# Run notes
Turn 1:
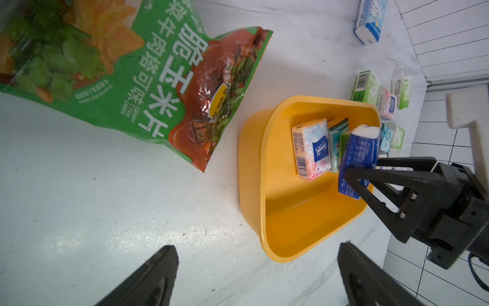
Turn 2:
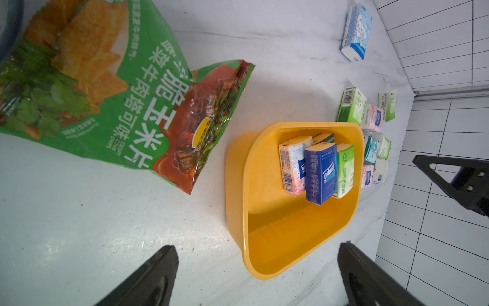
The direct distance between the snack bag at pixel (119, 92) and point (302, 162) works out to 8.4 inches.
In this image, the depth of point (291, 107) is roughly 10.5 inches.
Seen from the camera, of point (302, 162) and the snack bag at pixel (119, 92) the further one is point (302, 162).
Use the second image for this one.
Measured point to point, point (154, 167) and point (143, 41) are 3.1 inches apart.
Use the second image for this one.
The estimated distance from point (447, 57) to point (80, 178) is 31.6 inches.
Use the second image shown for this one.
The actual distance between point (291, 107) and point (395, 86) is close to 18.6 inches.
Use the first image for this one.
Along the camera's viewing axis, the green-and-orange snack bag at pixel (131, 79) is 4.2 inches out.
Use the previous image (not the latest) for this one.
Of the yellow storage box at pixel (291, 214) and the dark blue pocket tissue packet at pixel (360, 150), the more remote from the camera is the yellow storage box.
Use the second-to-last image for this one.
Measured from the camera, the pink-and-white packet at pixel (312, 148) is 9.3 inches away.
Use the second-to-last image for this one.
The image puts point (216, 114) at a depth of 5.4 inches.
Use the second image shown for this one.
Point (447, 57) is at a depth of 18.7 inches.
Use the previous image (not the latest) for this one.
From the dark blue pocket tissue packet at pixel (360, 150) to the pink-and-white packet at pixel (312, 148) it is 2.2 inches.
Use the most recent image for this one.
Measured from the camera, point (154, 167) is 5.2 inches away.
